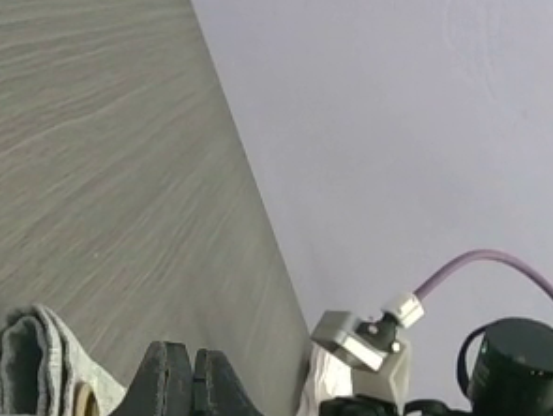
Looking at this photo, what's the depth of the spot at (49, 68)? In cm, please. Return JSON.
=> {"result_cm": 38.5}
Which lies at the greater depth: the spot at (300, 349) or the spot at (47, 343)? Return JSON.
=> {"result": "spot at (300, 349)"}
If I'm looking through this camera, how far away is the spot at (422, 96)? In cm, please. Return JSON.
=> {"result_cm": 79.6}
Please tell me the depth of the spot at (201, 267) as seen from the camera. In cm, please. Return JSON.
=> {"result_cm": 53.0}
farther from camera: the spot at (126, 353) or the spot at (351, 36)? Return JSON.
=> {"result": "spot at (351, 36)"}
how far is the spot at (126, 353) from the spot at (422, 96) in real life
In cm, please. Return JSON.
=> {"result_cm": 51.9}
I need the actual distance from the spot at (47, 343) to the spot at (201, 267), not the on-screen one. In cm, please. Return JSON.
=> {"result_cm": 29.1}
